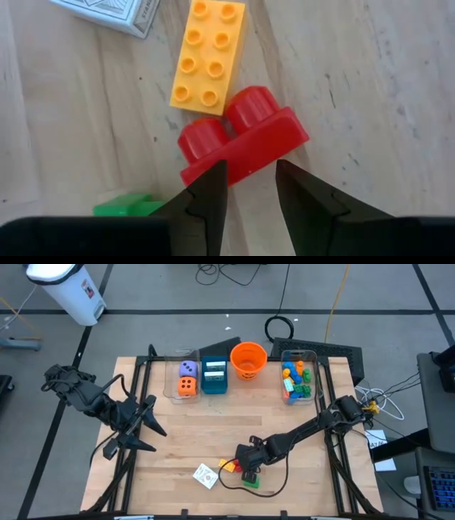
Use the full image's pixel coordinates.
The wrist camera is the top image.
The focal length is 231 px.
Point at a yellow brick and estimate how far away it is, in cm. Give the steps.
Location: (209, 52)
Edge pixels: (181, 49), (237, 61)
Apparent span = √((237 − 181)² + (61 − 49)²) = 57 px
Physical span ≈ 3.0 cm
Depth = focal length × physical span ÷ apparent span = 231 × 3.0 ÷ 57 = 12.2 cm
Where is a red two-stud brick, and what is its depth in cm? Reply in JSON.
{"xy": [241, 145], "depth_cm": 11.1}
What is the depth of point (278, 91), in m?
0.131
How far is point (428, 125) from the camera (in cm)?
11.9
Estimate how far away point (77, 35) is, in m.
0.151
